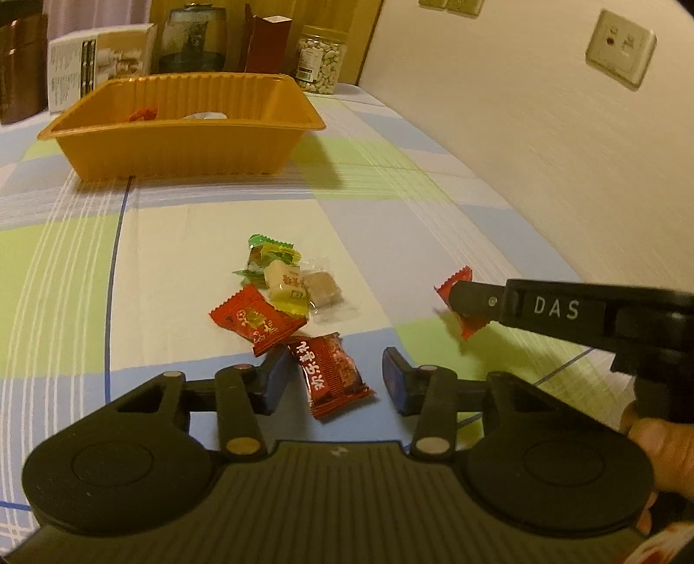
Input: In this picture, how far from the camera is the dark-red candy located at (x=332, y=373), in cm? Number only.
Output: 15.4
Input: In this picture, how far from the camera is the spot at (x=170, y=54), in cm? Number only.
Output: 39.9
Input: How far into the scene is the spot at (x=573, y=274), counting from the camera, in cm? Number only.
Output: 32.9
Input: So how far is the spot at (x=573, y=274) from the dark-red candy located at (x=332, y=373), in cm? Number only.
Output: 34.8
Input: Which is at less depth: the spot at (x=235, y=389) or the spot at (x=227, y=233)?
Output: spot at (x=235, y=389)
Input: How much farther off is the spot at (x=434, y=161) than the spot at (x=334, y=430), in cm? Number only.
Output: 30.2
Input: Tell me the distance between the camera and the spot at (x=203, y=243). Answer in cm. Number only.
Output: 22.2
